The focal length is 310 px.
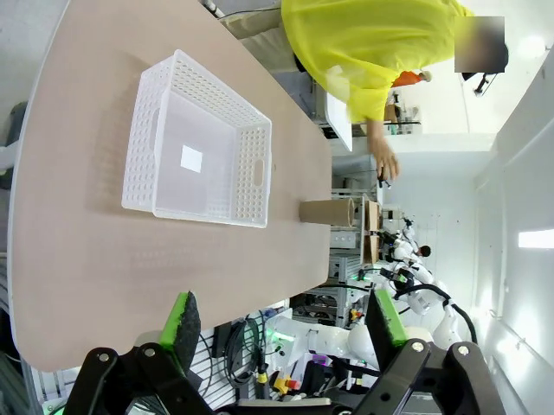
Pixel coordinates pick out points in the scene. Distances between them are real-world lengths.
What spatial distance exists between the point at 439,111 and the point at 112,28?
4144 millimetres

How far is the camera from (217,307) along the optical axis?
0.568 meters

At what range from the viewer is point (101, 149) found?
340 mm

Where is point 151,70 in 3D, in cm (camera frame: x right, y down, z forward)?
(-17.1, -19.3, 37.4)

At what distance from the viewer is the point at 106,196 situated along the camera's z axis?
0.350 meters

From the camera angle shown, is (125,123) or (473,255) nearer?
(125,123)

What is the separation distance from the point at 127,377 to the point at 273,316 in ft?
3.544

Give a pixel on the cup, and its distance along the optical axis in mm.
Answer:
(328, 212), 951 mm

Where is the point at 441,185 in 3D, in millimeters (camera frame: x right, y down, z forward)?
(2123, -343, 3659)

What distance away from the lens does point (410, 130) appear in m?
3.767

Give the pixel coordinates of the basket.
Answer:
[201, 143]

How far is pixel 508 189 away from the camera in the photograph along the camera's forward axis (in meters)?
2.657

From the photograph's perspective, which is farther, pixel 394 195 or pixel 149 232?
pixel 394 195

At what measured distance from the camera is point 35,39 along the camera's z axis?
719 mm

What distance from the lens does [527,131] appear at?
86.85 inches

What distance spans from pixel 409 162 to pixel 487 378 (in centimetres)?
396.7

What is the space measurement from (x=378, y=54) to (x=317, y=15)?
0.245 m

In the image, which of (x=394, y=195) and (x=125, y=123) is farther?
(x=394, y=195)

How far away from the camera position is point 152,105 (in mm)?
356
